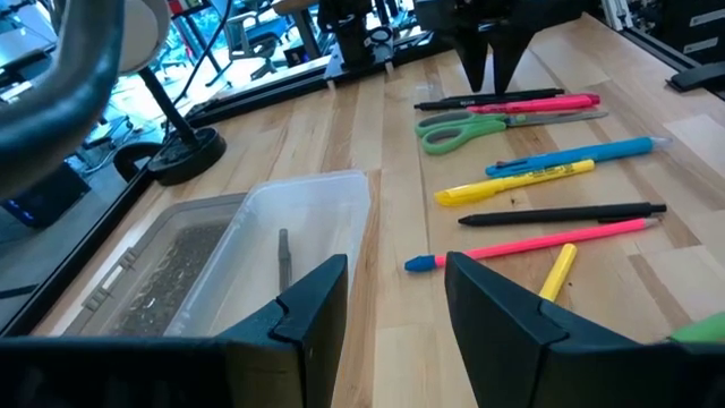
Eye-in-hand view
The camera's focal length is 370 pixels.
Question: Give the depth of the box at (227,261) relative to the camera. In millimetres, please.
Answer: 340 millimetres

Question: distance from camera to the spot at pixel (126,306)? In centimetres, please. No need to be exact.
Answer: 37 centimetres

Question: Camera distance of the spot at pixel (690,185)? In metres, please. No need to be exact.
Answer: 0.27 metres

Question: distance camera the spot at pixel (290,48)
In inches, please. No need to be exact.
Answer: 99 inches

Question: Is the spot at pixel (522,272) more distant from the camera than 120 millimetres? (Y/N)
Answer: Y

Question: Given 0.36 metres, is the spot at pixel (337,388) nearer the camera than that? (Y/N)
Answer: Y

